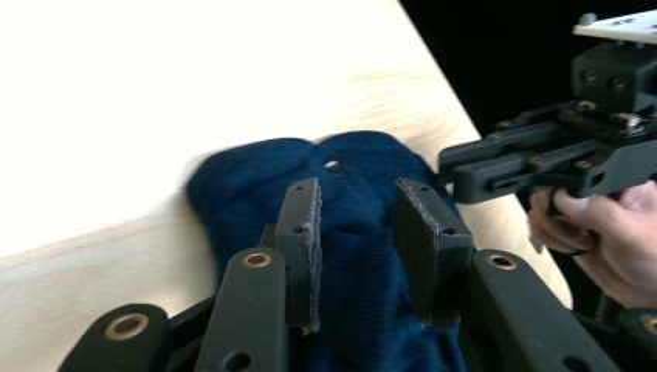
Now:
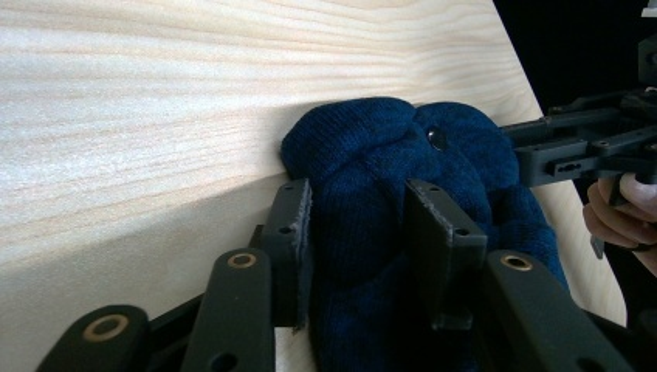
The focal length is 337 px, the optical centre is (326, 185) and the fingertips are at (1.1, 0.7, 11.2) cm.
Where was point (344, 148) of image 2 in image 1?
[229, 186]
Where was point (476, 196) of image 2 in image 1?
[363, 212]
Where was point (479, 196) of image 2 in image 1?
[367, 212]
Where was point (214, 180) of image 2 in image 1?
[123, 223]
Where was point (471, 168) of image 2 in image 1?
[368, 187]
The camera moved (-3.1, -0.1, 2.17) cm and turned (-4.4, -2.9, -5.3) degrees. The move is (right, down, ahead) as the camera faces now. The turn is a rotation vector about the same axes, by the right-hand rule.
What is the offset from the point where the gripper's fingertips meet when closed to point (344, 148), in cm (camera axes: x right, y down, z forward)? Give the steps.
In image 1: (229, 186)
Lens distortion: small
With the camera's turn undone = (229, 186) rotated by (4.4, 2.9, 5.3) degrees = (248, 152)
Shift in x = 248 − 344 = -96 px
Pixels from centre = 248 − 326 = -78 px
Depth = (focal length × move right − pixels from centre × move ahead) ÷ shift = (337 × (-3.1) − (-78) × 2.17) ÷ (-96) = (-1044.7 − (-169.26)) ÷ (-96) = -875.44 ÷ (-96) = 9.1 cm
Right of the camera = (x − centre x) × depth ÷ focal length = (344 − 326) × 9.1 ÷ 337 = 0.5 cm
Down from the camera = (y − centre y) × depth ÷ focal length = (148 − 185) × 9.1 ÷ 337 = -1.0 cm
From the fingertips = (right, down, depth) − fingertips = (0.5, -1.0, 9.1) − (1.1, 0.7, 11.2) = (-0.6, -1.7, -2.1) cm
If I closed now, would that point be between the fingertips? no
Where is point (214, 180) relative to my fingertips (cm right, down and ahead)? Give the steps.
In image 1: (123, 223)
Lens distortion: small
With the camera's turn undone = (123, 223) rotated by (4.4, 2.9, 5.3) degrees = (145, 179)
Shift in x = 145 − 214 = -69 px
Pixels from centre = 145 − 326 = -181 px
Depth = (focal length × move right − pixels from centre × move ahead) ÷ shift = (337 × (-3.1) − (-181) × 2.17) ÷ (-69) = (-1044.7 − (-392.77)) ÷ (-69) = -651.93 ÷ (-69) = 9.4 cm
Right of the camera = (x − centre x) × depth ÷ focal length = (214 − 326) × 9.4 ÷ 337 = -3.1 cm
Down from the camera = (y − centre y) × depth ÷ focal length = (180 − 185) × 9.4 ÷ 337 = -0.1 cm
From the fingertips = (right, down, depth) − fingertips = (-3.1, -0.1, 9.4) − (1.1, 0.7, 11.2) = (-4.2, -0.8, -1.8) cm
If I closed now, would that point be between the fingertips? maybe
